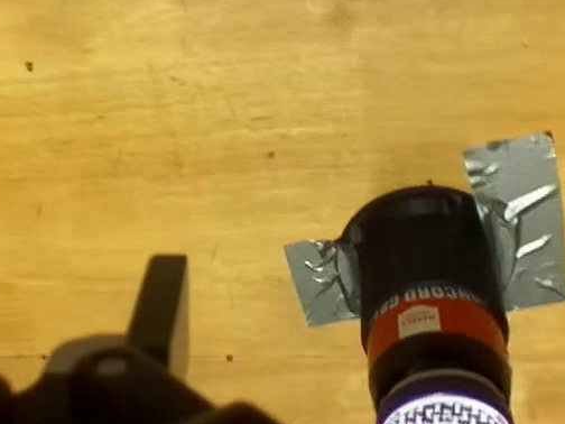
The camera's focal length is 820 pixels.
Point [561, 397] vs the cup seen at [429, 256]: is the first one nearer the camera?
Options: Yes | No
No
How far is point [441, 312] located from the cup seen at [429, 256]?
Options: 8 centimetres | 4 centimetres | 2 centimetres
4 centimetres
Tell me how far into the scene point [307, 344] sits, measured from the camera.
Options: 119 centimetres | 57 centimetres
57 centimetres
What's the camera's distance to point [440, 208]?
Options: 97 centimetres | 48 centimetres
48 centimetres
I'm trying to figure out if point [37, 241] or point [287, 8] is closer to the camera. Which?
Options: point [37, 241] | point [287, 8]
point [287, 8]
